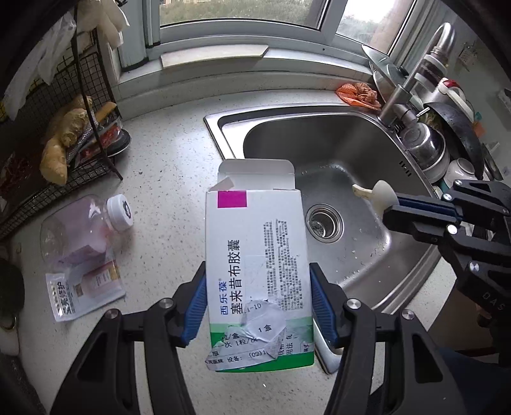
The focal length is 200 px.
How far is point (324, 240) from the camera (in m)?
0.442
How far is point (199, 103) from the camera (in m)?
0.306
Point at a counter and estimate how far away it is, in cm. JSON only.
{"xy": [166, 166], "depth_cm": 24.1}
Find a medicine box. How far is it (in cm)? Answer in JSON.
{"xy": [257, 255], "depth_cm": 9.9}
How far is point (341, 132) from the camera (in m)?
0.414
